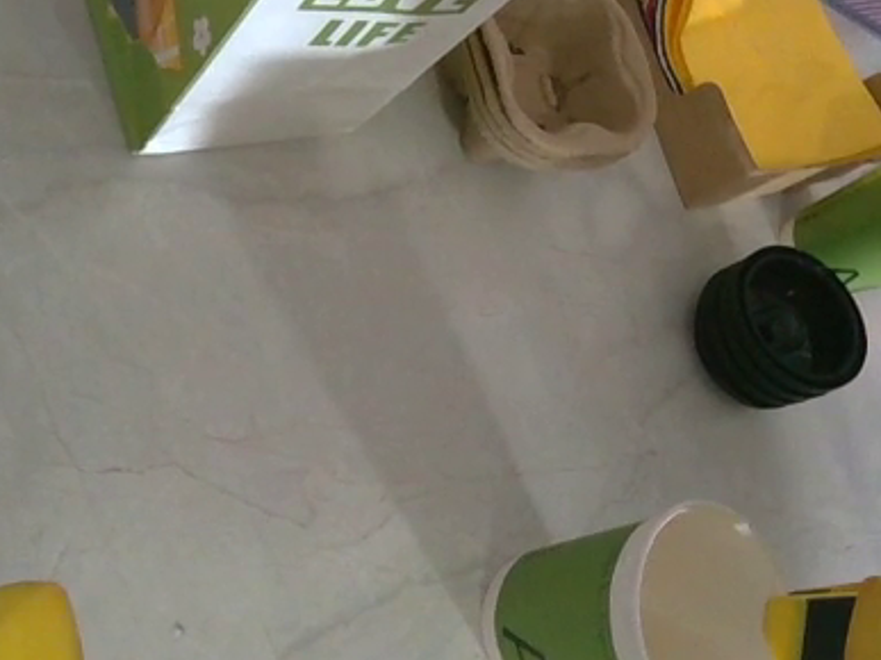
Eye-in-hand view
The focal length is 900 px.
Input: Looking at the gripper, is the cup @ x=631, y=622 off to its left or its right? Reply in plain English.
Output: In this image, the cup @ x=631, y=622 sits on the gripper's right.
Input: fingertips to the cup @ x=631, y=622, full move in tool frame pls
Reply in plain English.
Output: In the tool frame, the offset from the fingertips to the cup @ x=631, y=622 is 2.4 inches to the right, 6.6 inches down and 6.3 inches forward.
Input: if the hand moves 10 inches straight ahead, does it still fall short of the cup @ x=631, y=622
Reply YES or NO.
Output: NO
